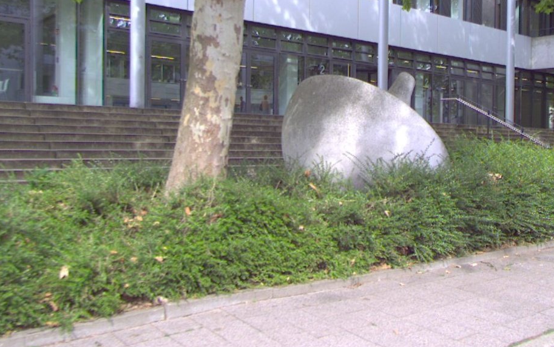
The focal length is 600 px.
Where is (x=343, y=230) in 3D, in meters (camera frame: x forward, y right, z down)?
(6.00, 0.67, 0.54)

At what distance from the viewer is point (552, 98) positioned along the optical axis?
32988 mm

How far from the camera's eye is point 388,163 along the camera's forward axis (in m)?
7.14

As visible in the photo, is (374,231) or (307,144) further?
(307,144)

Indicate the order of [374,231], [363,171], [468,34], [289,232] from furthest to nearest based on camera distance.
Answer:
[468,34] > [363,171] > [374,231] > [289,232]

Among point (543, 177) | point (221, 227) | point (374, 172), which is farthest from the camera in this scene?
point (543, 177)

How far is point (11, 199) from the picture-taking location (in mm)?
5438

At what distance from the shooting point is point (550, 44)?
99.9 ft

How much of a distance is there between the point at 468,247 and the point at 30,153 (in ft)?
24.7

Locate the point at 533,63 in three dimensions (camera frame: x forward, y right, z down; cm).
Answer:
(3109, 1369, -564)

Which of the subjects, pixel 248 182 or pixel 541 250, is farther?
pixel 541 250

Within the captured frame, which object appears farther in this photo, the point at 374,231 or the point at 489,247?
the point at 489,247

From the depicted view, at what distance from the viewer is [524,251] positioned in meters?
7.57

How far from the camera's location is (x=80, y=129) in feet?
40.0

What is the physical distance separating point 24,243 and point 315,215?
2589mm

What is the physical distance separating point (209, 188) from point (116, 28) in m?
13.9

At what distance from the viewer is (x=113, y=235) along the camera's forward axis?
5.44 metres

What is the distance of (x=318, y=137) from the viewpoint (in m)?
7.60

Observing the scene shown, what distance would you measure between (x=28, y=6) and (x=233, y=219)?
1812 centimetres

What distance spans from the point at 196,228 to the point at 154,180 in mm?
1371

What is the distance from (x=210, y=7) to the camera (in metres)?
5.39

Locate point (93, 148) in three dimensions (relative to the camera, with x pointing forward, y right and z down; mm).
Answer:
(11343, -3356, -451)

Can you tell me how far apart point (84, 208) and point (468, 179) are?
426cm
